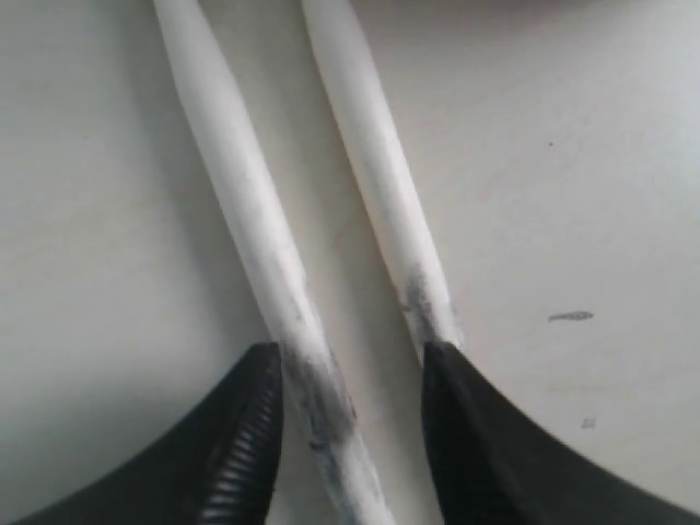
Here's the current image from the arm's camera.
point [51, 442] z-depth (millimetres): 134
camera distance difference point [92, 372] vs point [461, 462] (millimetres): 47
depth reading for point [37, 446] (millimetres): 133
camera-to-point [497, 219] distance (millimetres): 153
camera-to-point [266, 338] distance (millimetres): 143
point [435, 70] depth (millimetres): 148
